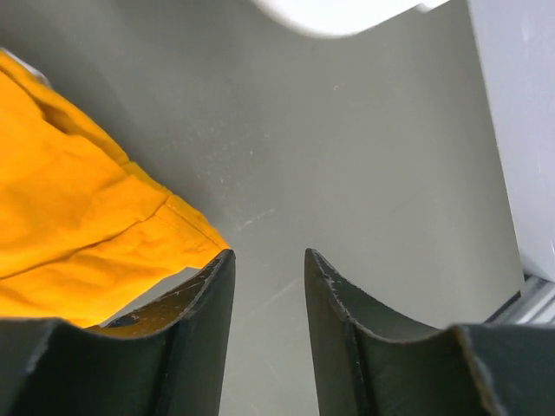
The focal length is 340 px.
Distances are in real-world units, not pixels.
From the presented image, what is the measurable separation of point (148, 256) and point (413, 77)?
0.738 feet

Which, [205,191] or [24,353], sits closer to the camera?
[24,353]

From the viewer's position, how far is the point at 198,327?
0.076m

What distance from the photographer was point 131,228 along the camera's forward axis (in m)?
0.157

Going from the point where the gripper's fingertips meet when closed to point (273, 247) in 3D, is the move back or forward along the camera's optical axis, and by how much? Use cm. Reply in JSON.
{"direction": "forward", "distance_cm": 8.7}

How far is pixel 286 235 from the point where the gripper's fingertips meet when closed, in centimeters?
9.0

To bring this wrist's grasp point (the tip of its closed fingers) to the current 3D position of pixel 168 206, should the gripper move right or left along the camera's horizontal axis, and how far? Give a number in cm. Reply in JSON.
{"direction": "left", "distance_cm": 4.7}

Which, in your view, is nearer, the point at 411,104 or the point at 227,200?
the point at 227,200

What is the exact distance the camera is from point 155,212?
0.512 feet

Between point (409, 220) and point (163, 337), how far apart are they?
261 mm

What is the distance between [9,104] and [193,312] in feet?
0.404

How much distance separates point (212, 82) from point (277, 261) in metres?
0.124

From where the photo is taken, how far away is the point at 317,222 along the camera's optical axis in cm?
24.6

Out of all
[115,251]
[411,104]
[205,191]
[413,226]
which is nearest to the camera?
[115,251]

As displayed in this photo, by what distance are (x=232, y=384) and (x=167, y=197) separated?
0.160 m

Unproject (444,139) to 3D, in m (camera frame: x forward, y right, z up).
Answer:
(0.281, 0.139, 0.060)

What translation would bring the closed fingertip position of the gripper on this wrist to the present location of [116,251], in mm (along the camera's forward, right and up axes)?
(10, -72, 1)

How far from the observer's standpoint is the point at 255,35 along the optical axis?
0.660 feet

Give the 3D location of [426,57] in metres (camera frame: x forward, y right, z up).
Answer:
(0.256, 0.113, 0.117)

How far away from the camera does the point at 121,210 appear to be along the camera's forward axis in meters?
0.152

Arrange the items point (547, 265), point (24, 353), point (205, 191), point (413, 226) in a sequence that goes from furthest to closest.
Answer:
point (547, 265) → point (413, 226) → point (205, 191) → point (24, 353)

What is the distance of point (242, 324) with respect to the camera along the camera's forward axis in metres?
0.238

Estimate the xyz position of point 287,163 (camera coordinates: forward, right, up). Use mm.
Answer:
(227, 7, 32)

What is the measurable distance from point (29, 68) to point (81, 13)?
37mm

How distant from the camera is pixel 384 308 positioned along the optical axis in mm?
84

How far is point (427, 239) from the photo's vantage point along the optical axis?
0.973 feet
